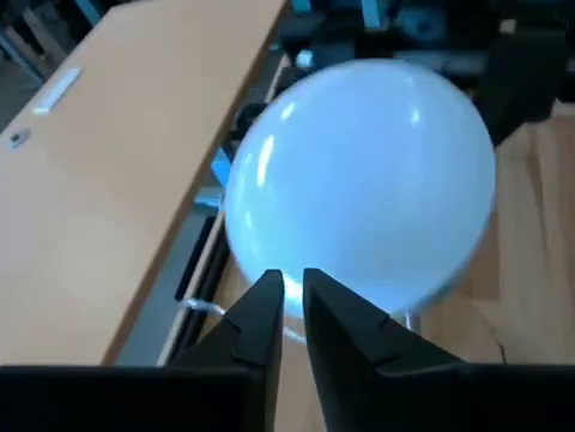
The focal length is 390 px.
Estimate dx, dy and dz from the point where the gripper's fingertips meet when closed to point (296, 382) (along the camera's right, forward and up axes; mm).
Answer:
(6, 292, -152)

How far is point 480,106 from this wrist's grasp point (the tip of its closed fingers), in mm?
132

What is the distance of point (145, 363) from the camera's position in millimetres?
471

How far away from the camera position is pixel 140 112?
0.847 m

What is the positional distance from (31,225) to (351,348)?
0.836m

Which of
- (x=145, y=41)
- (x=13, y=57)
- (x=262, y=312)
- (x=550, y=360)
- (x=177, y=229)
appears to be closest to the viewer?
(x=262, y=312)

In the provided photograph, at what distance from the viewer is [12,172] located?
2.858 feet

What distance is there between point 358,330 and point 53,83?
1.321m

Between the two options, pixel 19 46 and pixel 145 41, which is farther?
pixel 19 46

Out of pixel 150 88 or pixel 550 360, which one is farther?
pixel 150 88

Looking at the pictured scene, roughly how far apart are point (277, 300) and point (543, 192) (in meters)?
0.467

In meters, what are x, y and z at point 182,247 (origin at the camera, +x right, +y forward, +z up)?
(-0.165, 0.598, -0.050)

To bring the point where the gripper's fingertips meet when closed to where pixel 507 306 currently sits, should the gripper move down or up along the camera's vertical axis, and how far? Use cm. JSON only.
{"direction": "down", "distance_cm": 6.8}

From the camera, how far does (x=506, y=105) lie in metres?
0.179

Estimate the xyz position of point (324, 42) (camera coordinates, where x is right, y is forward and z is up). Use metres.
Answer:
(0.019, 0.213, 0.094)

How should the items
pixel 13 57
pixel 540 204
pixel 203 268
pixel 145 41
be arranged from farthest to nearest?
1. pixel 13 57
2. pixel 145 41
3. pixel 203 268
4. pixel 540 204

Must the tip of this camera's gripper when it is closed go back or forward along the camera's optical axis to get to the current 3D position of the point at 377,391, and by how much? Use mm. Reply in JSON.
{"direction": "back", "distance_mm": 52}

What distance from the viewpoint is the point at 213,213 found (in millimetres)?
609

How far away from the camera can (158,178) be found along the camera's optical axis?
696 millimetres

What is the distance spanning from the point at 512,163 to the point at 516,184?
0.103ft

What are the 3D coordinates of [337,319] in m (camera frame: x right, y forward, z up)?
(0.009, 0.075, -0.020)

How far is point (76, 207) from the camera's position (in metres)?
0.718

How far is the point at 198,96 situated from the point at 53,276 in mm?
451

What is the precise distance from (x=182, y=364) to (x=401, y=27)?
0.210m

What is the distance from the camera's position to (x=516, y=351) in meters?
0.365

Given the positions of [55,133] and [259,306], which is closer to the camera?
[259,306]

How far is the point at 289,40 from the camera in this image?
0.233 m
